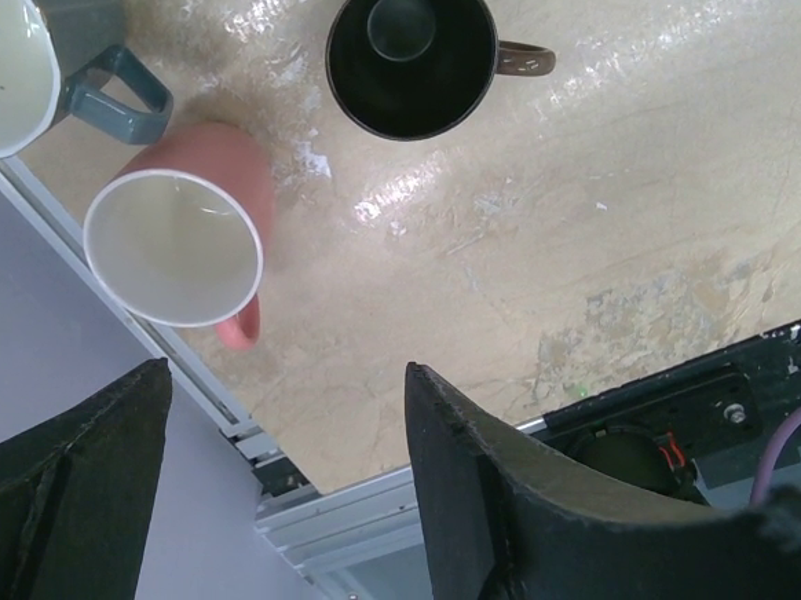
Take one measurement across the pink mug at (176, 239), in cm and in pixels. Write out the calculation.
Actual size: about 9.8 cm
Edge pixels: (166, 323), (190, 127)
Apparent size = sqrt((190 - 166)^2 + (323 - 127)^2) = 197 px
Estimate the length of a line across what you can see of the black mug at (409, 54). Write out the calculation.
Actual size: about 6.7 cm
Edge pixels: (335, 97), (488, 10)
Apparent size = sqrt((488 - 335)^2 + (97 - 10)^2) = 176 px
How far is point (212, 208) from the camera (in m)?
0.369
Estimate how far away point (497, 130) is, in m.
0.332
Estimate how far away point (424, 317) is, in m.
0.401
